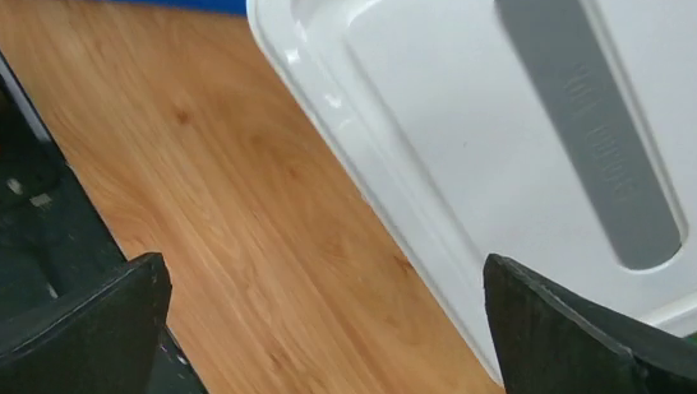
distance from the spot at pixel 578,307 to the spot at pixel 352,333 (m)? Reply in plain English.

The spot at pixel 578,307 and the spot at pixel 352,333 sit about 0.386 m from each other.

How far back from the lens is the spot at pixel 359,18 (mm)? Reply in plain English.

Measured from the camera, the spot at pixel 359,18 is 225 mm away.

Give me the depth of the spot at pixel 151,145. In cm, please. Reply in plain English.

The camera sees the spot at pixel 151,145 at a depth of 52.9 cm.

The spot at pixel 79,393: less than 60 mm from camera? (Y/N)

N

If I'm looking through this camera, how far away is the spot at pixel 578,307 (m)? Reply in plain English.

From the lens, the spot at pixel 578,307 is about 0.104 m away.

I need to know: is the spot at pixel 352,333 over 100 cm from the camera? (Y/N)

N

